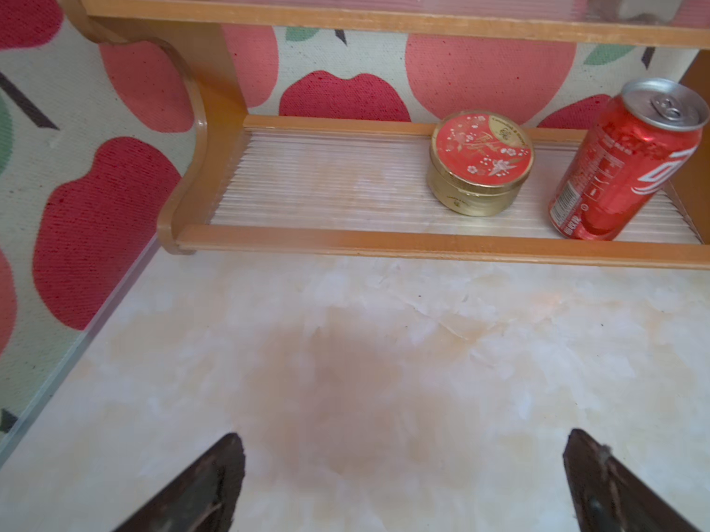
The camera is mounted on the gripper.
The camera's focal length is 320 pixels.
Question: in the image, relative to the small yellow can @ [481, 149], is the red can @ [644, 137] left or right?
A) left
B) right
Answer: B

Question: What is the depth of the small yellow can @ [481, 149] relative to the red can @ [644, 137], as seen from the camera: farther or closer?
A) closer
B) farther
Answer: B

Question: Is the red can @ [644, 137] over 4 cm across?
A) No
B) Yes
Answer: B

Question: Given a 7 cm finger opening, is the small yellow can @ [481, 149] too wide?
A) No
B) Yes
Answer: B

